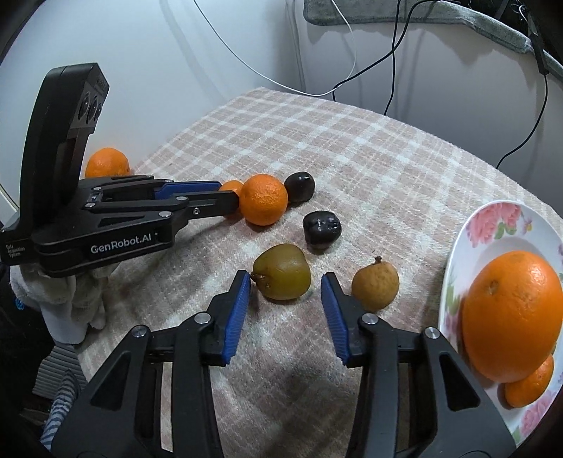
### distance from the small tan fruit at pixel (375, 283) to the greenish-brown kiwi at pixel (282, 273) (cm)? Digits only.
5

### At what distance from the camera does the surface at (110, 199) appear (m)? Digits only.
0.12

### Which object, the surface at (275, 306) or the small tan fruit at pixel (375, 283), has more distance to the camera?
surface at (275, 306)

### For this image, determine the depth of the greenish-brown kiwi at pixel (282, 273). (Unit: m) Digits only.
0.11

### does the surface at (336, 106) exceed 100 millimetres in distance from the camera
yep

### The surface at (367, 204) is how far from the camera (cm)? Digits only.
16

